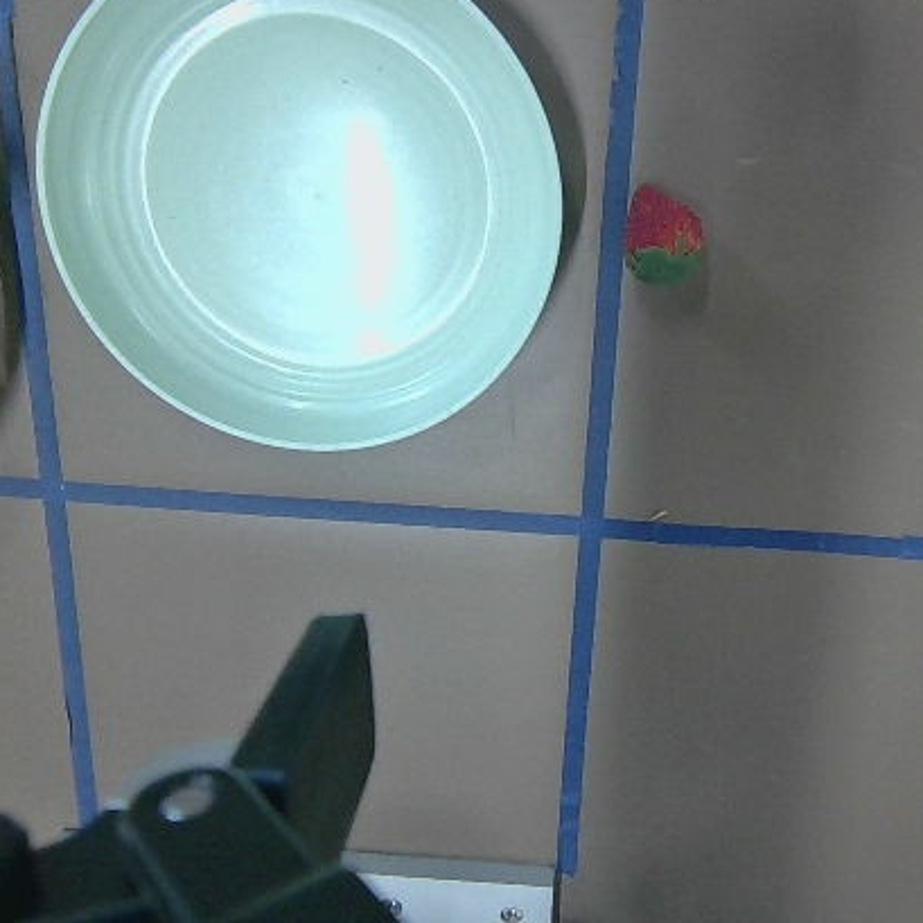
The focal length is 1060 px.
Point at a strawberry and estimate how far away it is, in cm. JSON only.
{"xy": [664, 229], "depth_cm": 39.3}
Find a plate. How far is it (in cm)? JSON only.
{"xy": [299, 177], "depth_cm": 41.0}
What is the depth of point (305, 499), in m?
0.46
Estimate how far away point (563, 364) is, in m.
0.44
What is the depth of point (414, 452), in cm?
45.3
